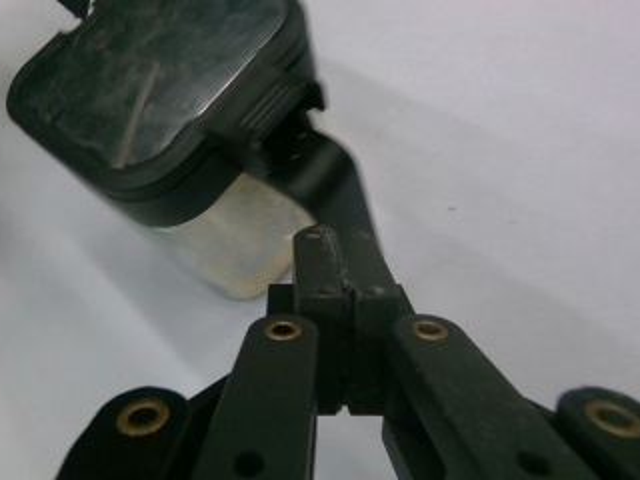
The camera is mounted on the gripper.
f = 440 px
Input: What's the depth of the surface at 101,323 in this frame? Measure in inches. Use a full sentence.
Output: The distance from the camera to the surface at 101,323 is 7.1 in.
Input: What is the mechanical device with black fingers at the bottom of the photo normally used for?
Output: It is normally used for grasping and holding objects.
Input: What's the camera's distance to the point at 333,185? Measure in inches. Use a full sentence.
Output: The estimated depth of the point at 333,185 from the camera is 4.2 in.
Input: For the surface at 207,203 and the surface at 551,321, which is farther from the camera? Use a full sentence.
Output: Between the surface at 207,203 and the surface at 551,321, the object deeper in the scene is the surface at 551,321.
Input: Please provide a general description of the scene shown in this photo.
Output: A black robotic gripper with brass-coloured rings at its joints extends from the bottom of the view over a plain, pale surface. Near its fingertips, towards the upper left, is a black object with rounded corners and a glossy, smudged top. A translucent, pale section is visible beneath the black part of the object.
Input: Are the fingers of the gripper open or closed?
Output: Closed, or nearly so.
